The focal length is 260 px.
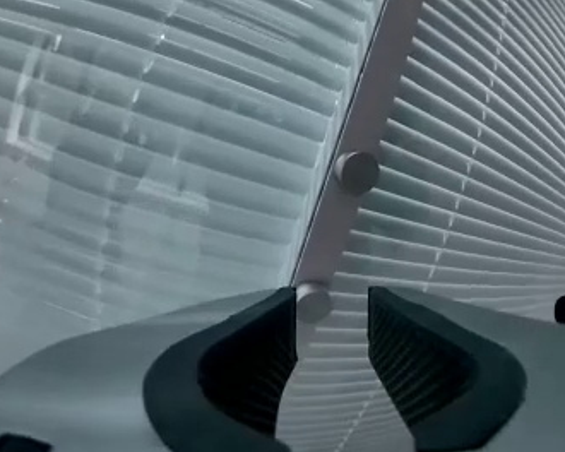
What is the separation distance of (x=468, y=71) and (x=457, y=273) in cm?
26.3

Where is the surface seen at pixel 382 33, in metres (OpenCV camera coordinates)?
(0.073, -0.146, 0.152)

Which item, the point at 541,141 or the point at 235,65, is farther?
the point at 541,141

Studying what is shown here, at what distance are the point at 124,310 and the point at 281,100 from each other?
0.221 meters

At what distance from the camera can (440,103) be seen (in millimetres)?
219

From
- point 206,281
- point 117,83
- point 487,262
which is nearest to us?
point 117,83

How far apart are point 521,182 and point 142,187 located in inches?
18.16

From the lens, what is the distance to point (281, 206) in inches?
8.57

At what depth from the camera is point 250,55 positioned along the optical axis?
0.167 m

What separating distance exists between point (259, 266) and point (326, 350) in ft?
0.442

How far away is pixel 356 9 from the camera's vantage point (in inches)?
6.28

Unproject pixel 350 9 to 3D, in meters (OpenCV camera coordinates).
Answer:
(0.049, -0.176, 0.159)

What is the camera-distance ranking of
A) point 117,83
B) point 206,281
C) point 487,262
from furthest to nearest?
point 487,262 → point 206,281 → point 117,83

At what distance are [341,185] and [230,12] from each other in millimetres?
156

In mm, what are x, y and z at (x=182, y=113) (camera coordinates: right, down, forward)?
(-76, -78, 176)

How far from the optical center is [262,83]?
7.02 inches

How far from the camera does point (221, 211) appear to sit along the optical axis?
0.209 meters

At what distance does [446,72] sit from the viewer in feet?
0.680

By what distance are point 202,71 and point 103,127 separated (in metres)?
0.084

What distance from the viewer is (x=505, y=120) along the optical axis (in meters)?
0.240

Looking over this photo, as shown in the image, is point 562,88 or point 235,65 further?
point 562,88

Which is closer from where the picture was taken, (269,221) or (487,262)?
(269,221)

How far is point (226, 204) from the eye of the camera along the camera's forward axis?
0.208m
